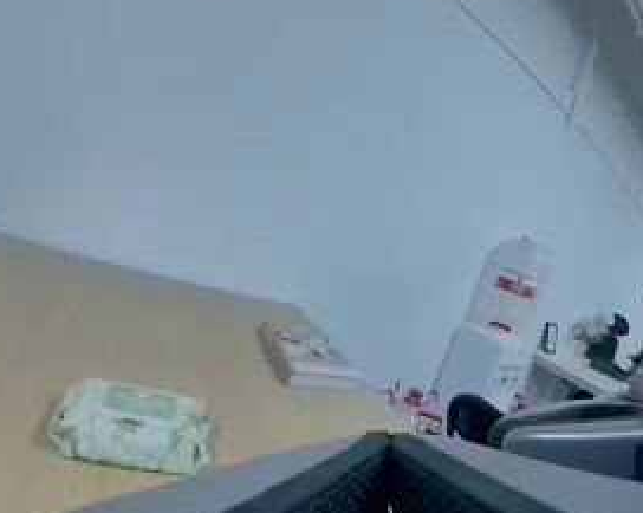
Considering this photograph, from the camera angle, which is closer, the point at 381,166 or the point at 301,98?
the point at 301,98

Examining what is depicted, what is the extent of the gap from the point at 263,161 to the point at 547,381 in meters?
2.140

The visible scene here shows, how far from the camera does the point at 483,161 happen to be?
4.934 feet

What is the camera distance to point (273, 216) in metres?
1.200

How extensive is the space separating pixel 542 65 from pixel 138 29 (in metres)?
1.844

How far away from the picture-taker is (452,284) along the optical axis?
5.226 ft

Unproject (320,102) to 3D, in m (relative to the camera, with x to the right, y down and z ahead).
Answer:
(-0.014, -0.524, 1.170)

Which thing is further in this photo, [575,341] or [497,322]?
[575,341]

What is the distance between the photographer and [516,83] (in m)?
1.488

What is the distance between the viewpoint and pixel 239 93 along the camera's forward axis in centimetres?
106.9

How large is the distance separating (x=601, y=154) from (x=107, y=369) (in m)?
2.766

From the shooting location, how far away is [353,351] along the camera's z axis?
145.4 cm

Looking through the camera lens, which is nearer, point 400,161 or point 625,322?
point 400,161

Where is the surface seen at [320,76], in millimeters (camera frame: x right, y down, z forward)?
(-17, -611, 1148)

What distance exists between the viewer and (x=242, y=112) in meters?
1.085

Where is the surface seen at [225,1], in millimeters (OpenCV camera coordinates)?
(-321, -786, 978)

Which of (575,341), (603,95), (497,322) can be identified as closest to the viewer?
(497,322)

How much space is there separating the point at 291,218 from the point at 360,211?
0.267 metres

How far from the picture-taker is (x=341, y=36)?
1138 mm

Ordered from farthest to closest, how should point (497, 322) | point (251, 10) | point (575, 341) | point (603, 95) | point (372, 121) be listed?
point (575, 341) > point (603, 95) > point (497, 322) > point (372, 121) > point (251, 10)

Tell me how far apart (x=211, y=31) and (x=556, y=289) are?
2.296m

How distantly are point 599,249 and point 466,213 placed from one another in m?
1.498

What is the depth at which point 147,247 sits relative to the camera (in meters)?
1.072
